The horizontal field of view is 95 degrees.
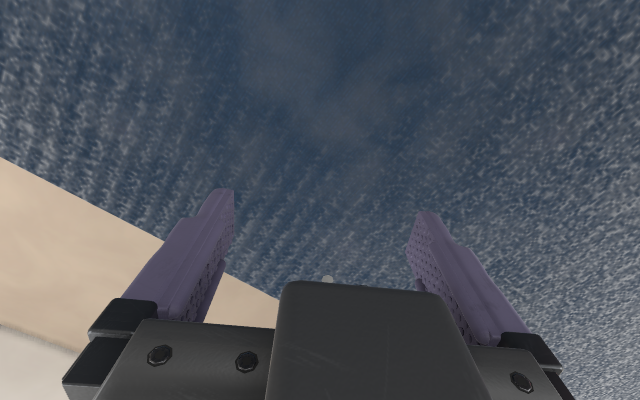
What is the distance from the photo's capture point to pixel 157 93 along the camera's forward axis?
206mm

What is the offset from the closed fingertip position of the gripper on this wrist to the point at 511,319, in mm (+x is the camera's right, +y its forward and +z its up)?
(59, -63, -26)

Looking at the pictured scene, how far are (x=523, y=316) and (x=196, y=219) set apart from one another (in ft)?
1.17

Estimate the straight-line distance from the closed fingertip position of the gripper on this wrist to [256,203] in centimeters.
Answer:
10.8

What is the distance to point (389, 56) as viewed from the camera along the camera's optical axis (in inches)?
7.68

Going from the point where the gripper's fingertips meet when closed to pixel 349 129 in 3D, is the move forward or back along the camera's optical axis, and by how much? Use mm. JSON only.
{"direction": "forward", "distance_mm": 61}

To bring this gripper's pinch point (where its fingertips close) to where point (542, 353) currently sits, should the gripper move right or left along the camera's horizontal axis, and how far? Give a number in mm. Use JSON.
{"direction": "right", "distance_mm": 60}

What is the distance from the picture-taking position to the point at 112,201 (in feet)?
0.81

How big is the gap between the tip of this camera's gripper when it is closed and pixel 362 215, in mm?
103

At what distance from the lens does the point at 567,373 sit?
37.0 cm

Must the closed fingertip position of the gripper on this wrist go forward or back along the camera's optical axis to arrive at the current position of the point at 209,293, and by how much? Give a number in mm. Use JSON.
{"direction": "back", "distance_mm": 40}

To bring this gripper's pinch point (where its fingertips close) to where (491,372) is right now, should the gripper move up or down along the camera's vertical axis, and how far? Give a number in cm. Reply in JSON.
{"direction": "down", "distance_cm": 2.7}

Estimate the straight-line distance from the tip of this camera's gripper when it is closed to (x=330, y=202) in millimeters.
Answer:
92

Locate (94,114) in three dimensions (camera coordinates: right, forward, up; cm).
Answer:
(-16.3, 21.3, 6.2)

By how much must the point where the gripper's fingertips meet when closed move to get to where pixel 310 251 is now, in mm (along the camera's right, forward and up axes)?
(-11, 117, -36)

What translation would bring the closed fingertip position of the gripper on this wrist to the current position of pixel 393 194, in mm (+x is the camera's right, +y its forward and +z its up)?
(59, 88, 17)

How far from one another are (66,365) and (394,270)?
74.58 inches

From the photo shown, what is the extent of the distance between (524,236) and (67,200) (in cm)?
136.4

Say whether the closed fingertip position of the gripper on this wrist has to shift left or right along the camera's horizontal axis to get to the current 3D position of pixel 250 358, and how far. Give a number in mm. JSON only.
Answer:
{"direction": "left", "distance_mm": 17}

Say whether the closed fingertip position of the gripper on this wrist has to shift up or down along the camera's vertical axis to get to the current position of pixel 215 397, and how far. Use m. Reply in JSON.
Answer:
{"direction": "down", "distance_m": 0.025}
